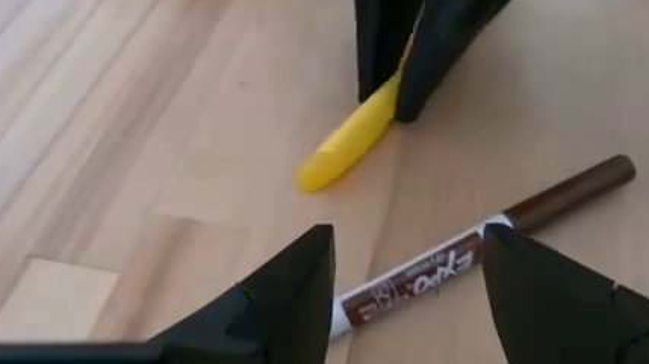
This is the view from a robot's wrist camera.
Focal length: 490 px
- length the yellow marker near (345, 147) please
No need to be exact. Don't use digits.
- five centimetres
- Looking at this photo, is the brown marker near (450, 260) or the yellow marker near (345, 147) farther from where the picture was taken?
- the yellow marker
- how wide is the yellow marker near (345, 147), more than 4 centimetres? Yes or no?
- no
